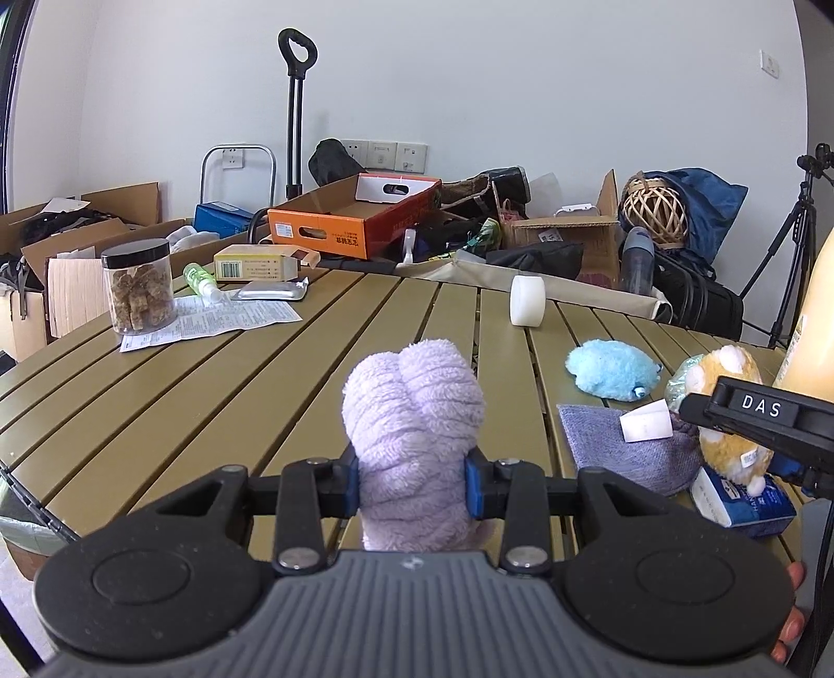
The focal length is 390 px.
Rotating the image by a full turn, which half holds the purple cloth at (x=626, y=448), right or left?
right
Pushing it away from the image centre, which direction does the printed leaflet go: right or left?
left
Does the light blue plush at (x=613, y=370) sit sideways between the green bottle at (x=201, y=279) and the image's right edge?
yes
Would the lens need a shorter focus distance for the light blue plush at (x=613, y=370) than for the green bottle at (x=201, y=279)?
yes
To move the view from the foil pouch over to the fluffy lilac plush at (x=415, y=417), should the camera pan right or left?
right
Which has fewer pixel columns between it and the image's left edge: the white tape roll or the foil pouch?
the foil pouch
